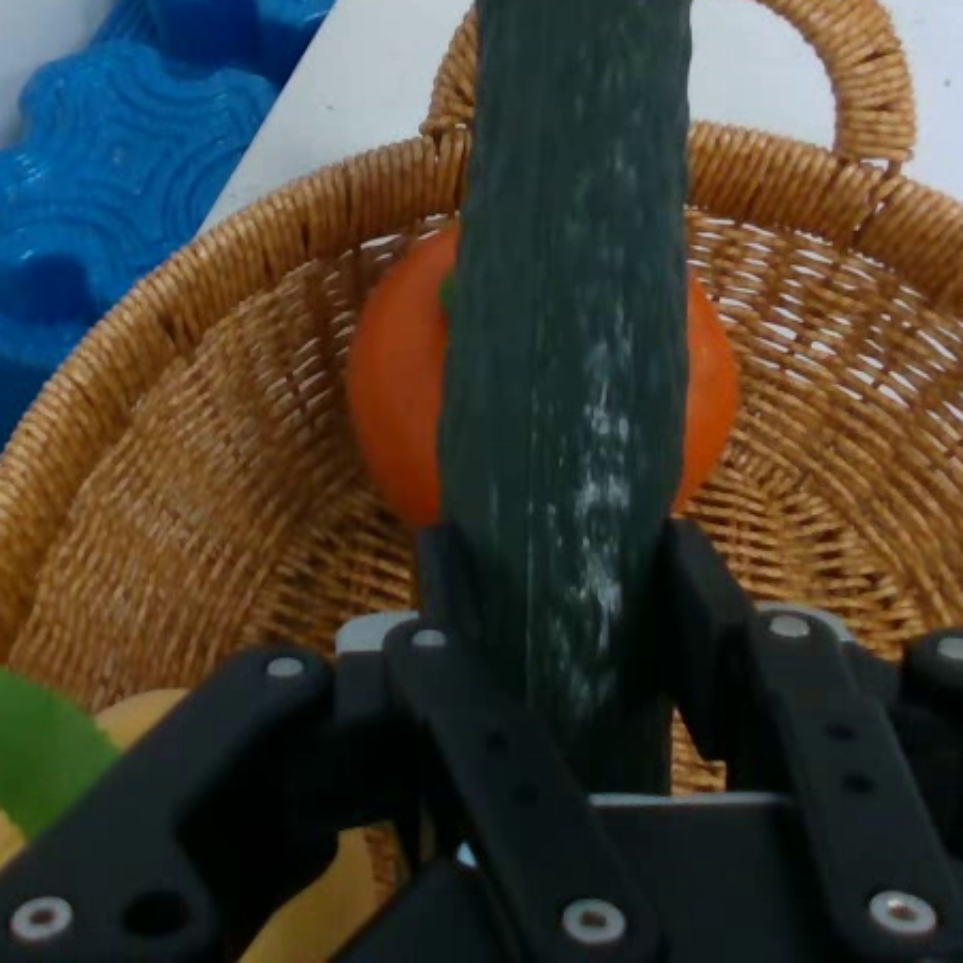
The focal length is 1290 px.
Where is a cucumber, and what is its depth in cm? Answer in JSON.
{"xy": [566, 366], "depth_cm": 17.6}
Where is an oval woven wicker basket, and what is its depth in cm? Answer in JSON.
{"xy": [182, 513], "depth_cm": 33.9}
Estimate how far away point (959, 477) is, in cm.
32.5
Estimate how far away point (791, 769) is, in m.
0.115
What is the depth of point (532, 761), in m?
0.116
